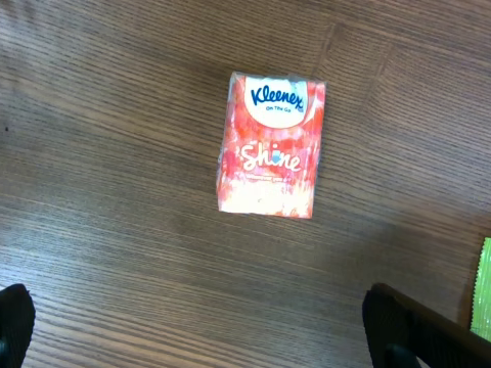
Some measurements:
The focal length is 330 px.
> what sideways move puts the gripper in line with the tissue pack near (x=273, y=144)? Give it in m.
right by 0.039 metres
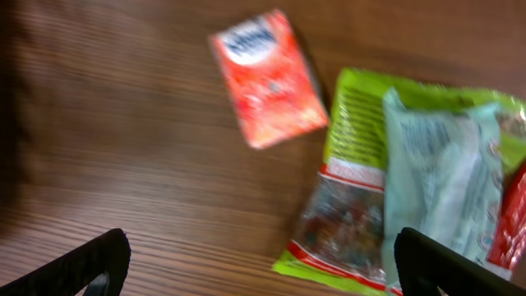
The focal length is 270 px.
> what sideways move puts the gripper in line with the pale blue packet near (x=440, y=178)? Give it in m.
right by 0.107 metres
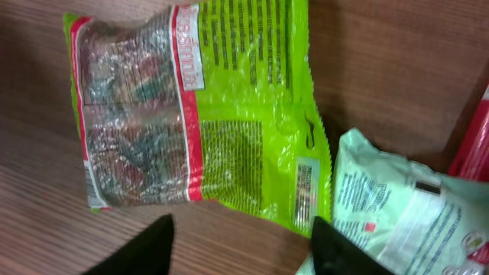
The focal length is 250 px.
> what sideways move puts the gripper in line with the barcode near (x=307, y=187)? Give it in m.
right by 0.037 metres
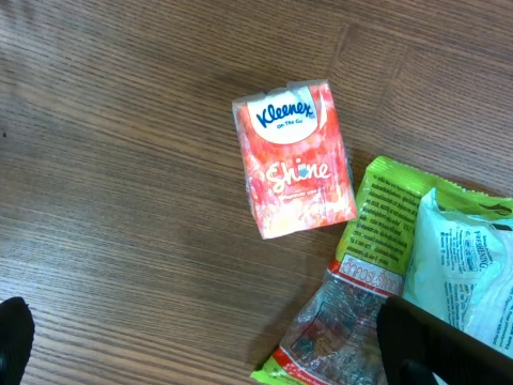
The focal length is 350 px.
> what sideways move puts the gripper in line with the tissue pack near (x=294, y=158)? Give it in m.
right by 0.045 metres
